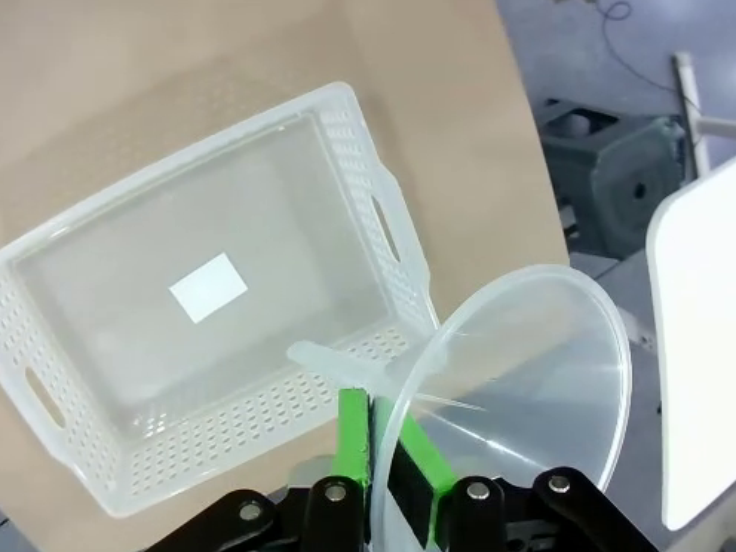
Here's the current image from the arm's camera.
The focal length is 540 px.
(1) Is the point at <413, 98> or the point at <609, 14> the nearer one?
(1) the point at <609, 14> (2) the point at <413, 98>
Solution: 2
(2) From the camera, how far is the point at <546, 186>?
(1) 22 centimeters (2) 47 centimeters (3) 224 centimeters (4) 103 centimeters
Solution: 2
(3) Would you say the point at <629, 192> lies more than 50 centimeters from where the camera is?
(1) Yes (2) No
Solution: 1
(4) How far does the camera sit from the point at <456, 255>?
(1) 46 centimeters (2) 138 centimeters (3) 95 centimeters (4) 66 centimeters
Solution: 1
(5) Is the point at <343, 129> more than 60 centimeters from where the picture was taken?
(1) No (2) Yes
Solution: 1
(6) Report the point-to-point distance between the point at <413, 98> and the point at <629, 192>.
(1) 49 centimeters (2) 85 centimeters
Solution: 2
(7) What's the range from the camera to the point at <355, 429>?
(1) 5 centimeters (2) 8 centimeters (3) 13 centimeters
Solution: 3
(8) I'm wondering how far the point at <609, 14> is from the point at <343, 129>.
(1) 146 centimeters (2) 73 centimeters
Solution: 1
